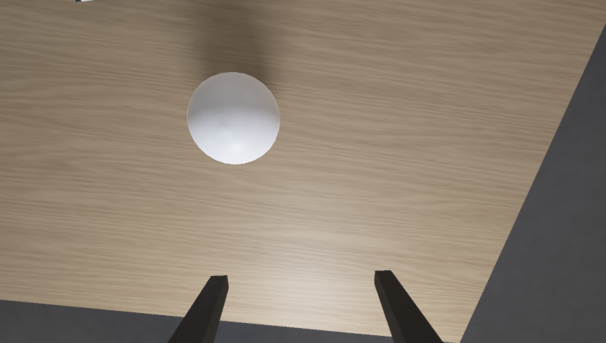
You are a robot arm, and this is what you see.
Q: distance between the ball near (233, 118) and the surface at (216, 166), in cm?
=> Around 10.2 cm
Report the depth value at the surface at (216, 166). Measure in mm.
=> Around 285 mm
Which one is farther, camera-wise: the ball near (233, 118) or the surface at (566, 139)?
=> The surface at (566, 139)
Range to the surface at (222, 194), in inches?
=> Around 11.6 in
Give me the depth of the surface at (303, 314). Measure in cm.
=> Around 35.6 cm
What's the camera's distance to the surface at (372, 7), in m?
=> Around 0.233 m
